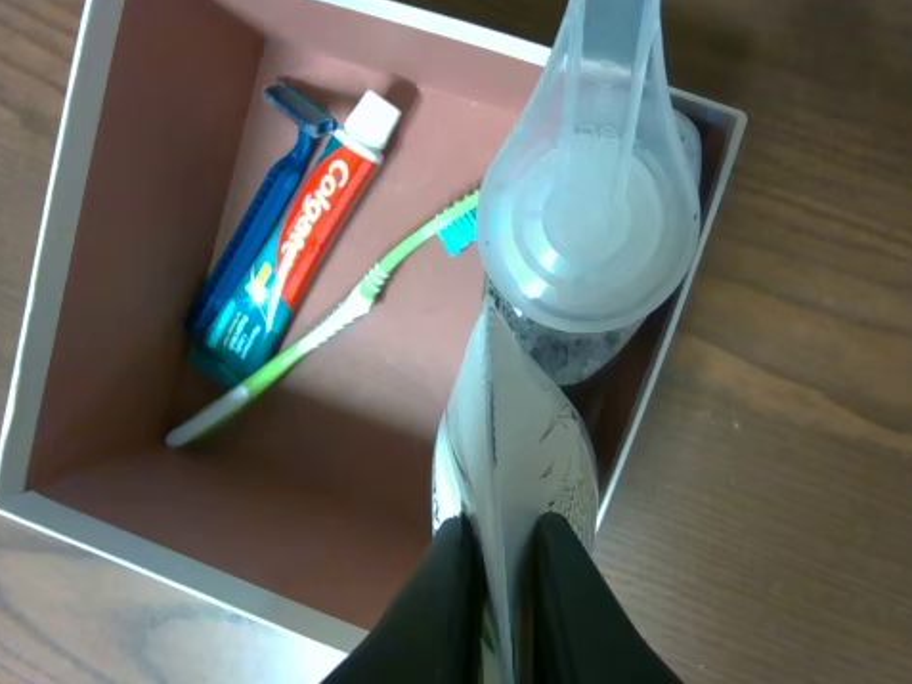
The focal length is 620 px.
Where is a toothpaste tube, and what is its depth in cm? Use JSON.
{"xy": [247, 331], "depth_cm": 27.1}
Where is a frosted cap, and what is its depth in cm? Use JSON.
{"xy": [375, 117], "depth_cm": 24.6}
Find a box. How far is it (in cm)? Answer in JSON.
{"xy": [272, 520], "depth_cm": 25.1}
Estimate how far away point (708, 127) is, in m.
0.168
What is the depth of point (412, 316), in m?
0.271
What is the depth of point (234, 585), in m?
0.206
